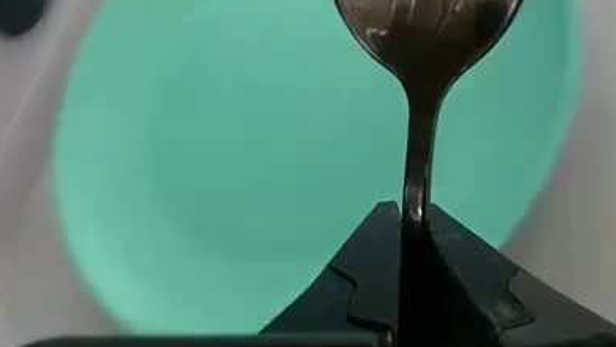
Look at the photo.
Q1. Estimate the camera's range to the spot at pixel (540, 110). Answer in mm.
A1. 164 mm

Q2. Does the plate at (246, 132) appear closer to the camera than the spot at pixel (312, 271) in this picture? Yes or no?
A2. No

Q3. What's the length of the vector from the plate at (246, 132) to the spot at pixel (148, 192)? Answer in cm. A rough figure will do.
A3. 5 cm

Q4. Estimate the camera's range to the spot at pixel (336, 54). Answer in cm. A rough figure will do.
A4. 23 cm

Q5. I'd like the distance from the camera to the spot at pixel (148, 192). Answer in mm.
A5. 250 mm

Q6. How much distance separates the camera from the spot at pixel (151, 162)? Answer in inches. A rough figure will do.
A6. 10 in

